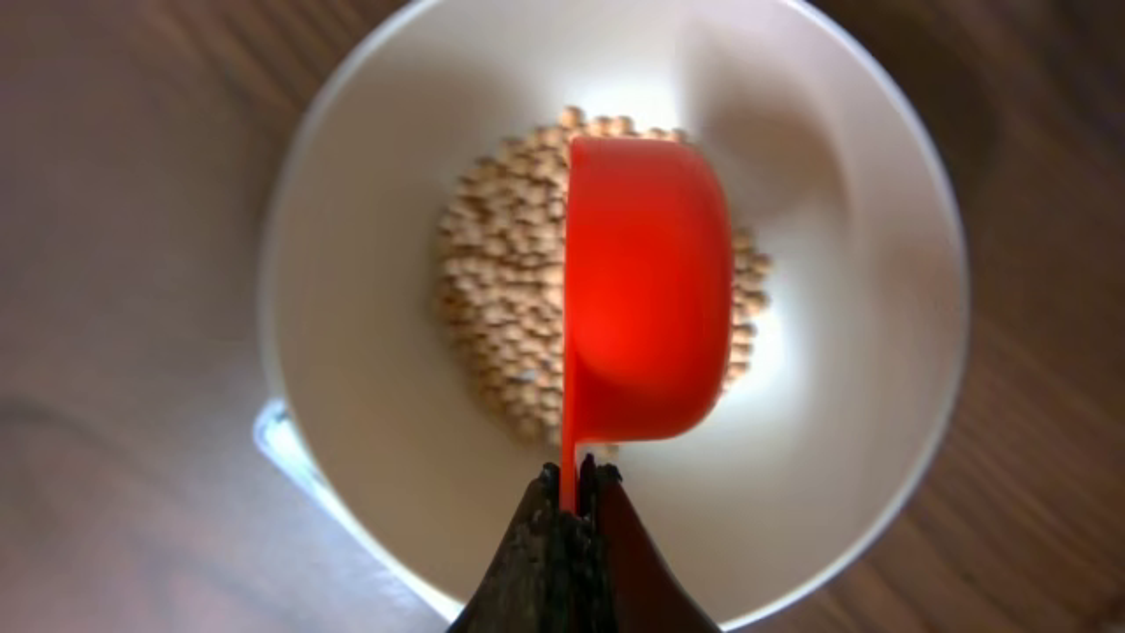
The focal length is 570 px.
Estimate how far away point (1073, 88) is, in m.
0.200
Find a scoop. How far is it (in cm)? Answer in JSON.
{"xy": [645, 298], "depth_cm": 9.1}
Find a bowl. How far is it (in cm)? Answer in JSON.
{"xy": [770, 491], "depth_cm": 16.0}
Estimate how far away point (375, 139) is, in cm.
15.3
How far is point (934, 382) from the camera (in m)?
0.123
